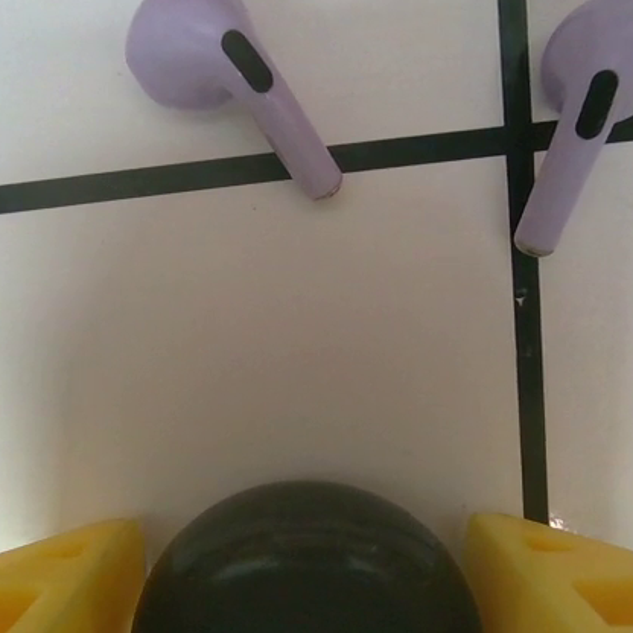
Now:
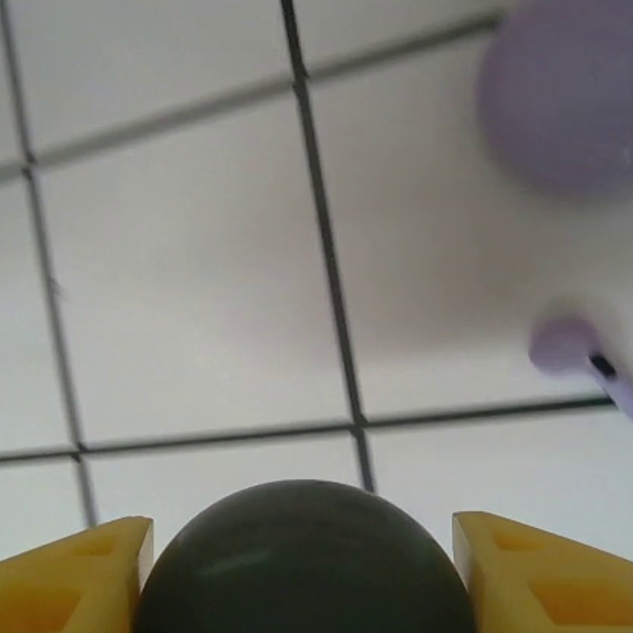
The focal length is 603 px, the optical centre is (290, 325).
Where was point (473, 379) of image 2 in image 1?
[39, 120]
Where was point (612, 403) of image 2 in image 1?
[278, 163]
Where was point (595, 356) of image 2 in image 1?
[232, 35]
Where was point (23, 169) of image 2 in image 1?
out of view
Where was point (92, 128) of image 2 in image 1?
out of view
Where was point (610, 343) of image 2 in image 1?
[281, 54]
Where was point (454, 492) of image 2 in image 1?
[9, 340]
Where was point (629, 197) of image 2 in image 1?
out of view
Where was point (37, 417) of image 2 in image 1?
out of view
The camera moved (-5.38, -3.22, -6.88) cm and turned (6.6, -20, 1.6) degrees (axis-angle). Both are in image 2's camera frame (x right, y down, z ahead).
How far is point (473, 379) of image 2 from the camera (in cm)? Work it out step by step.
Match in image 1: (39, 120)
Lens distortion: small
With the camera's turn undone = (39, 120) rotated by (-6.6, 20, -1.6) degrees = (263, 211)
Shift in x = 263 - 473 = -210 px
Pixels from centre = 263 - 290 = -27 px
Depth = (focal length * move right - pixels from centre * move ahead) / shift = (603 * (-5.38) - (-27) * (-6.88)) / (-210) = (-3244.14 - 185.76) / (-210) = -3429.9 / (-210) = 16.3 cm
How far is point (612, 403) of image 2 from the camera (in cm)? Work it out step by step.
Match in image 1: (278, 163)
Lens distortion: small
With the camera's turn undone = (278, 163) rotated by (-6.6, 20, -1.6) degrees = (490, 227)
Shift in y = 227 - 403 = -176 px
Pixels from centre = 227 - 325 = -98 px
Depth = (focal length * move down - pixels from centre * move ahead) / shift = (603 * (-3.22) - (-98) * (-6.88)) / (-176) = (-1941.66 - 674.24) / (-176) = -2615.9 / (-176) = 14.9 cm
